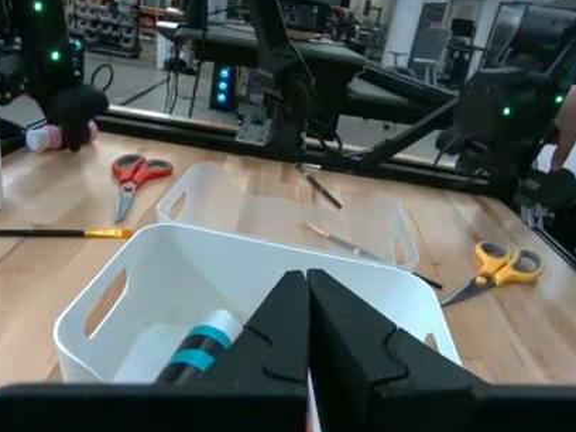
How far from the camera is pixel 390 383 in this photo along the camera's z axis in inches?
2.35

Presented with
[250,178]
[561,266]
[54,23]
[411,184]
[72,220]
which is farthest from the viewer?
[411,184]

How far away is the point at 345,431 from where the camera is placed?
0.243ft

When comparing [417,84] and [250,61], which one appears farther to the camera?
[417,84]

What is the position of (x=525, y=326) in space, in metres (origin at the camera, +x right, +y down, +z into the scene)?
(0.216, 0.101, 0.427)

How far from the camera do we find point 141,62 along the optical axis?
4155mm

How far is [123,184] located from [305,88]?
322 mm

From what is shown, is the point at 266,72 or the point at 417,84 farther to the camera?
the point at 417,84

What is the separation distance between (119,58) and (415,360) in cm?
459.2

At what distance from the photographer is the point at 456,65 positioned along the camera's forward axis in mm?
3734

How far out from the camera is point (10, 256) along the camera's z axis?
0.381 m

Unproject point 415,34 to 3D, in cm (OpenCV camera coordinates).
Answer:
(100.8, -143.9, 364.1)

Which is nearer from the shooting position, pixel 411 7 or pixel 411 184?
pixel 411 184

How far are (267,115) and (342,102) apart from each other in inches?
15.41

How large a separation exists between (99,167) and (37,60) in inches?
5.85

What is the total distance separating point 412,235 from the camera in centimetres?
57.0

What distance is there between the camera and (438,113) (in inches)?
28.89

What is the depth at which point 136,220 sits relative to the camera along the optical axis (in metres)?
0.482

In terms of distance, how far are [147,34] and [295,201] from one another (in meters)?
4.051

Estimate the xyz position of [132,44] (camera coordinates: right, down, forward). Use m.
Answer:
(-1.433, -1.573, 4.086)

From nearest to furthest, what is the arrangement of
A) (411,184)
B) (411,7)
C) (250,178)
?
(250,178)
(411,184)
(411,7)

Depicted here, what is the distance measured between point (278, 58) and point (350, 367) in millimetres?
666

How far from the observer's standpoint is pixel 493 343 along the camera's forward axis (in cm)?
39.4
